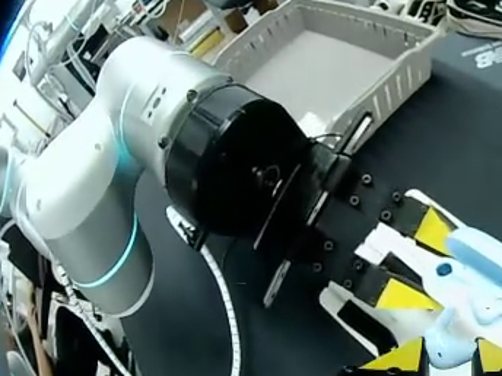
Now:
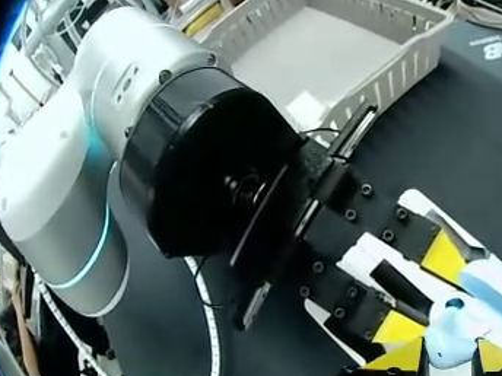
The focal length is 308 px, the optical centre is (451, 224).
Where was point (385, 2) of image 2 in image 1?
[378, 21]
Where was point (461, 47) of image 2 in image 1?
[453, 58]
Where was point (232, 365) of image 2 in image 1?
[252, 362]
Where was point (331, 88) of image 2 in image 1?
[333, 103]
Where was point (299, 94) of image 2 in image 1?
[305, 113]
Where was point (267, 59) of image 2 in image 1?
[271, 81]
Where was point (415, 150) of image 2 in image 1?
[413, 155]
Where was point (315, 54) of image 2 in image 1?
[317, 74]
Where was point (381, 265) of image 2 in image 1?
[387, 258]
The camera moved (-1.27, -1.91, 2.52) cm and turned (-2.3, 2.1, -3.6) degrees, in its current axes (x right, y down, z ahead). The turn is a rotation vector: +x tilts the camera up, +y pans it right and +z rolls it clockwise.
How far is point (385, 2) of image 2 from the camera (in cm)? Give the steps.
In image 1: (378, 21)
Lens distortion: too large to triangulate
Depth by eye ≈ 32.1 cm
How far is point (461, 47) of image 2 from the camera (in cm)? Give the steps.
In image 1: (453, 58)
Lens distortion: too large to triangulate
Depth by eye ≈ 53.7 cm
